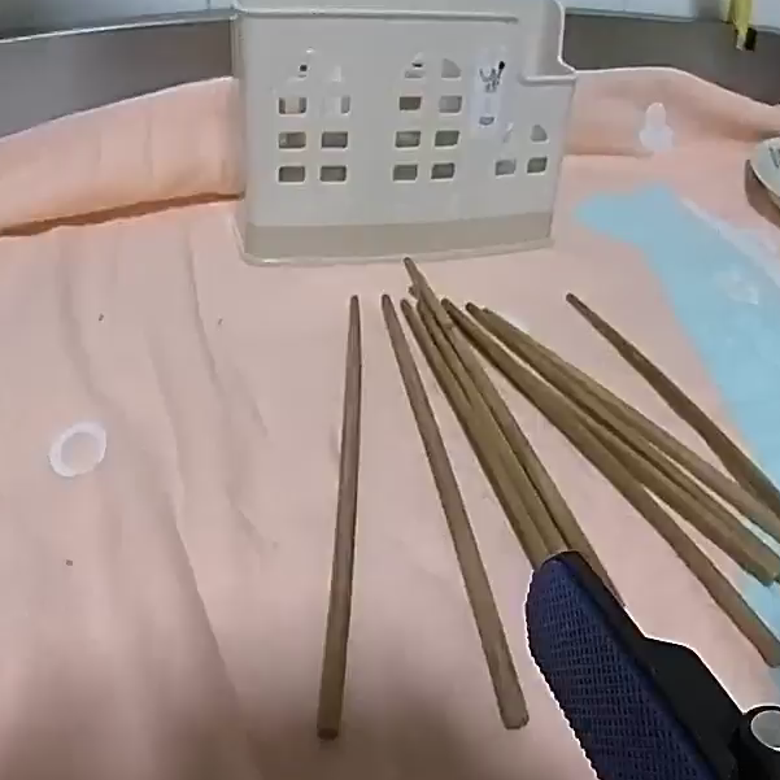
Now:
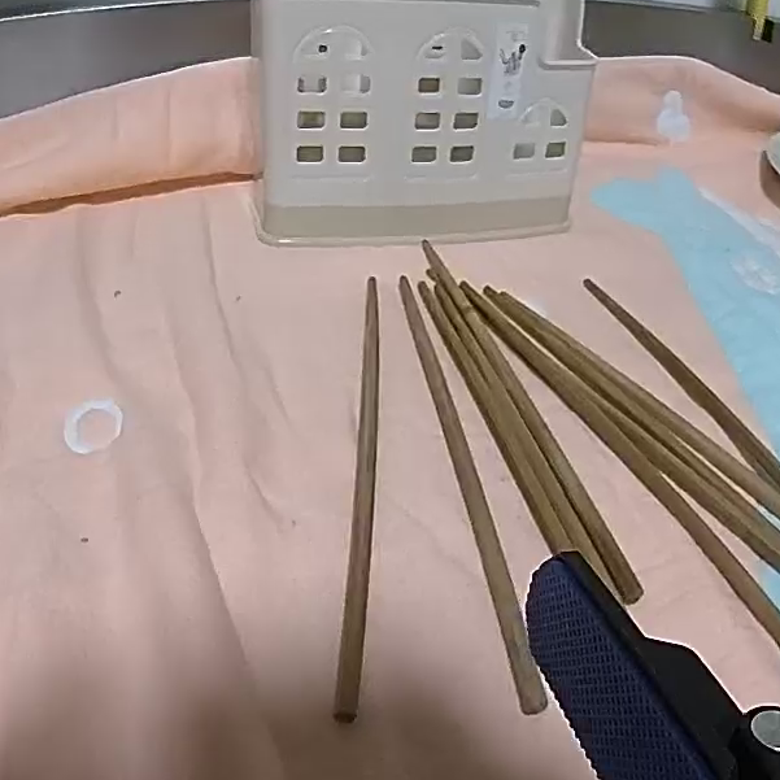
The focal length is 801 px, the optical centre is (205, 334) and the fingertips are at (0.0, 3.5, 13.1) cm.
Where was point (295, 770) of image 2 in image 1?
out of view
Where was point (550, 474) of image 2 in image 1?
[533, 491]
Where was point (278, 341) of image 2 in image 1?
[260, 363]
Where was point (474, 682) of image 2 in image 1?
[457, 699]
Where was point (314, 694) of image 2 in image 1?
[297, 713]
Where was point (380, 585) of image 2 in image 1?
[362, 606]
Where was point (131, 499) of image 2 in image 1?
[115, 521]
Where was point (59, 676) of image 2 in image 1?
[45, 695]
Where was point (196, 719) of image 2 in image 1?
[181, 738]
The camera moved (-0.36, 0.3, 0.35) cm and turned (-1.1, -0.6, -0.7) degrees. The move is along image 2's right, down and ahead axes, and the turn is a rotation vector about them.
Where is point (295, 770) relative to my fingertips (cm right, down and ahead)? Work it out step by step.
Match in image 1: out of view, so can't triangulate
Estimated depth ≈ 19.6 cm
Right of the camera ≈ 2.5 cm
Down from the camera ≈ 12.0 cm
Offset = (right, down, depth) - fingertips = (2.5, 12.0, 19.6) - (0.0, 3.5, 13.1) = (2.5, 8.5, 6.5) cm
If I closed now, would that point be between the fingertips? no
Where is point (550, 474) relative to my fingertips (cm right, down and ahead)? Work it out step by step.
Match in image 1: (533, 491)
Lens distortion: too large to triangulate
Estimated depth ≈ 27.8 cm
Right of the camera ≈ 13.0 cm
Down from the camera ≈ 5.2 cm
Offset = (right, down, depth) - fingertips = (13.0, 5.2, 27.8) - (0.0, 3.5, 13.1) = (13.0, 1.7, 14.7) cm
If I closed now, would that point be between the fingertips? no
